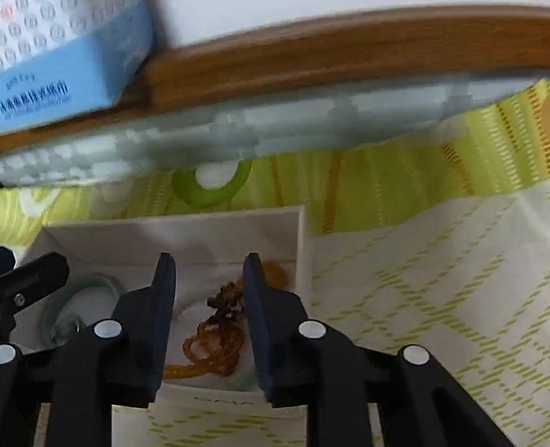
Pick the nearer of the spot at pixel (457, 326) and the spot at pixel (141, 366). The spot at pixel (141, 366).
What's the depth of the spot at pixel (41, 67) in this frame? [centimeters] 16.4 centimeters.
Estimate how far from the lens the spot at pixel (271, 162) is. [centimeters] 24.6 centimeters.
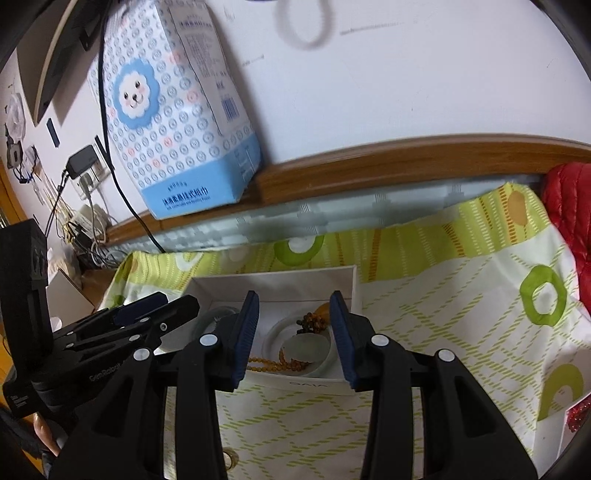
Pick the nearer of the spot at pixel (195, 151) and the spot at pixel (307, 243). The spot at pixel (195, 151).
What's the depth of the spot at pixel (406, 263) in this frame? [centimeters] 20.6 centimeters.
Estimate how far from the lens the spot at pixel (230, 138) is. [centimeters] 19.9 centimeters.
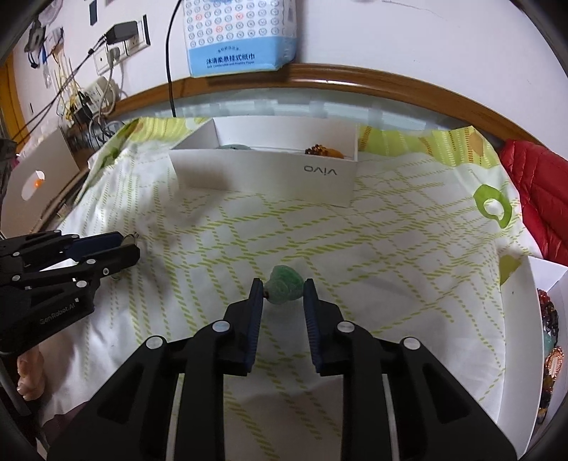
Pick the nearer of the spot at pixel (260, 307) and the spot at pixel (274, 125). The spot at pixel (260, 307).
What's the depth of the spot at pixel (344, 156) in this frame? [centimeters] 23.5 centimeters.
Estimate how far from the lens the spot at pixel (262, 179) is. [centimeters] 18.8 centimeters.
